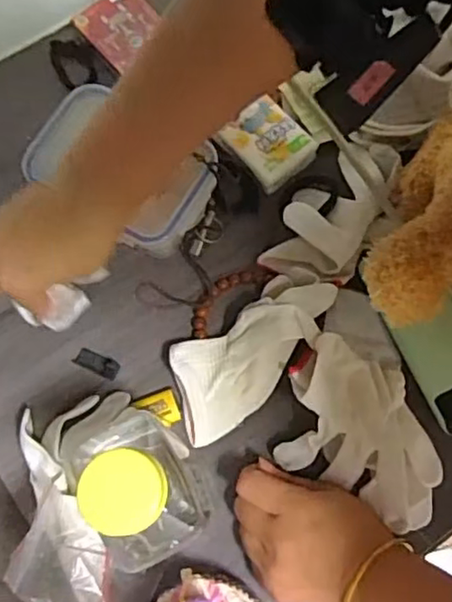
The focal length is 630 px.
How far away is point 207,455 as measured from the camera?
0.448 metres

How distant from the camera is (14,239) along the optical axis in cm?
39.0

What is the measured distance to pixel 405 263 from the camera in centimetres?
30.7

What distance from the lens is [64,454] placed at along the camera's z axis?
43.5cm

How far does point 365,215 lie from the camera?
0.462 metres

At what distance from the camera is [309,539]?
0.385 m

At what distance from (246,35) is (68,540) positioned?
321mm

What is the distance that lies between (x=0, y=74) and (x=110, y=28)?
10.5cm

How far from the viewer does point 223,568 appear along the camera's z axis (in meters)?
0.430

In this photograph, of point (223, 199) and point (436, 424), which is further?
point (223, 199)

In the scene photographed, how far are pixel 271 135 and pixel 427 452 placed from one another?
10.30 inches

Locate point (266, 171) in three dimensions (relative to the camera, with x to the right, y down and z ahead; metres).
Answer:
(0.032, -0.100, 0.484)

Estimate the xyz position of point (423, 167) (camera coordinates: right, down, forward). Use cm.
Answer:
(14.6, -9.8, 45.5)

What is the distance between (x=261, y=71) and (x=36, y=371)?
27.3 centimetres

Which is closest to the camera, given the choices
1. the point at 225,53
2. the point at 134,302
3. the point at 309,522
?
the point at 225,53

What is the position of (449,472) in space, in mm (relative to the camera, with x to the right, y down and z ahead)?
(156, 120, 429)

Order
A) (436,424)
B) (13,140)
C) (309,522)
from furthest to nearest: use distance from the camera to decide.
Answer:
(13,140) → (436,424) → (309,522)

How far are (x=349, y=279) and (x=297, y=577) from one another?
0.208 meters

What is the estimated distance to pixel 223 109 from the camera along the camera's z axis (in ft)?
1.149

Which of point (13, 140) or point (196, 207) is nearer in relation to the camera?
point (196, 207)

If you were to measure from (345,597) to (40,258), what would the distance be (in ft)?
0.929

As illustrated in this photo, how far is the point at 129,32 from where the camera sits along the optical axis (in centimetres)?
52.9

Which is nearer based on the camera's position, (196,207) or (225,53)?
(225,53)
